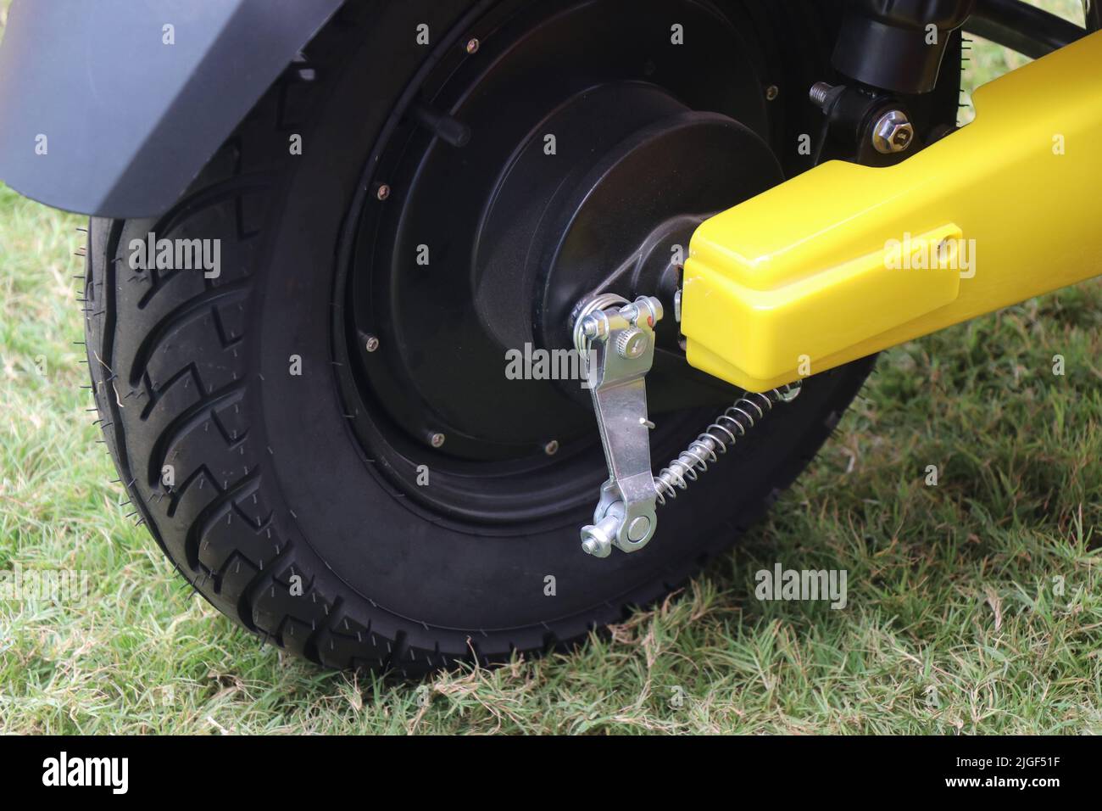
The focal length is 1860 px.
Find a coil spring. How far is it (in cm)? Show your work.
Location: (719, 439)
Endpoints: (656, 492), (798, 383)
Span in pixels = √((798 − 656)² + (492 − 383)²) = 179 px
Real span ≈ 8.6 cm
Distance = focal length × real span ÷ span in pixels = 1860 × 8.6 ÷ 179 = 89.4 cm
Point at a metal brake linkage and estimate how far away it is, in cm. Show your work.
Location: (631, 424)
Endpoints: (626, 300), (653, 536)
Span in pixels = √((653 − 626)² + (536 − 300)²) = 238 px
Real span ≈ 10.9 cm
Distance = focal length × real span ÷ span in pixels = 1860 × 10.9 ÷ 238 = 85.2 cm
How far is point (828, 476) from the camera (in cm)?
108.6
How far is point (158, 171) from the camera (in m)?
0.718
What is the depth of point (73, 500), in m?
1.046
